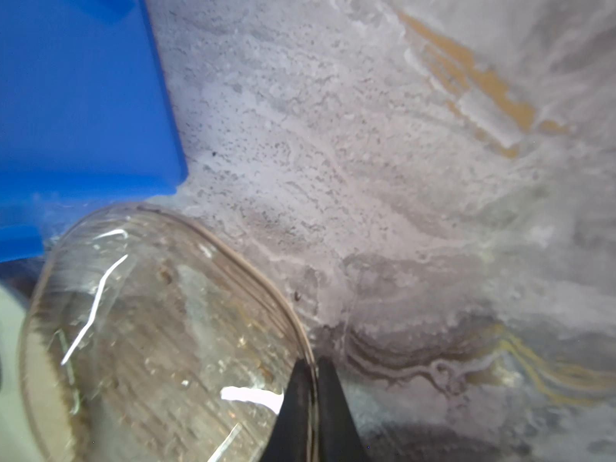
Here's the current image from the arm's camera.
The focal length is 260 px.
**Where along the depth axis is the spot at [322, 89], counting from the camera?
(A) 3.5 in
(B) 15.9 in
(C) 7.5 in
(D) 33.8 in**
A

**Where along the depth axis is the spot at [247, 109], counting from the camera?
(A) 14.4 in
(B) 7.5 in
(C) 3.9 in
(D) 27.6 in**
C

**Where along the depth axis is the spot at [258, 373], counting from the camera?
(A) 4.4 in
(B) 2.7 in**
A

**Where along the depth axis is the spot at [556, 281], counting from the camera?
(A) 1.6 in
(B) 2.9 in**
B

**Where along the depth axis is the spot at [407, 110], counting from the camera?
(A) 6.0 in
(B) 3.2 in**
B

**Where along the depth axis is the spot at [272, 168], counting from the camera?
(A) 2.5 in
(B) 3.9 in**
B

